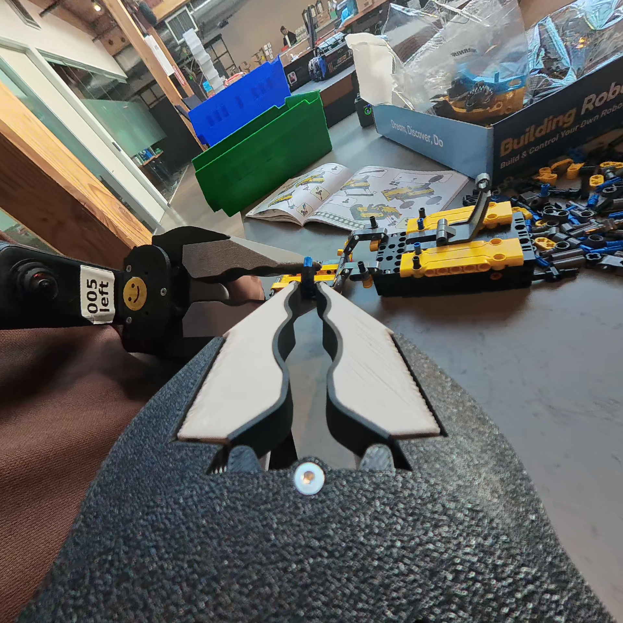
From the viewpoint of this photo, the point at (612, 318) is 14.7 cm away.
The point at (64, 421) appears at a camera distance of 16.6 cm.
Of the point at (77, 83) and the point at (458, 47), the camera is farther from the point at (77, 83).
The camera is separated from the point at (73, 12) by 449.8 cm.
